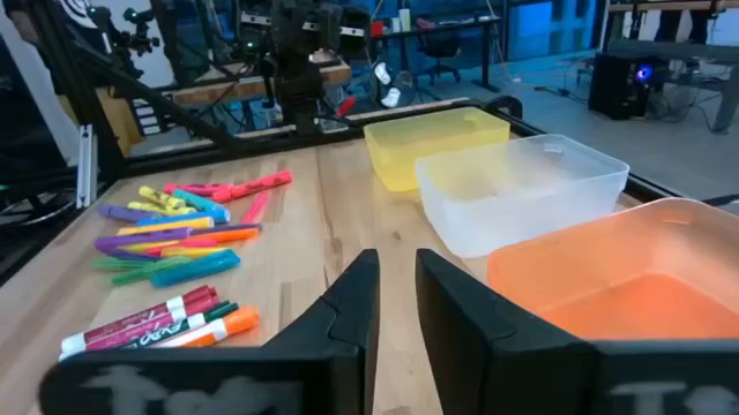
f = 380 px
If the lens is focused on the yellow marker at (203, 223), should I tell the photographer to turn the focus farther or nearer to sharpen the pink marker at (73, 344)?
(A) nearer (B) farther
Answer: A
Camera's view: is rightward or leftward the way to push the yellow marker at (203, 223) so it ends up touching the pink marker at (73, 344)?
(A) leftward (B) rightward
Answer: A
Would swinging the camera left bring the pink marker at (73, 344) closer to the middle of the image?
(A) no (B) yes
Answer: B
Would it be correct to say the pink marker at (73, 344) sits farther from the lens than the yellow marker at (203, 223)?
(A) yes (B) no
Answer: B
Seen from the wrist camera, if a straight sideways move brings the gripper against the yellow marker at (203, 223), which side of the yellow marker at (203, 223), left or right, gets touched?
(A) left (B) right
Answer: B
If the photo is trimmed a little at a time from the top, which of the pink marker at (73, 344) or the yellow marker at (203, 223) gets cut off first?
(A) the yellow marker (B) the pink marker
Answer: A
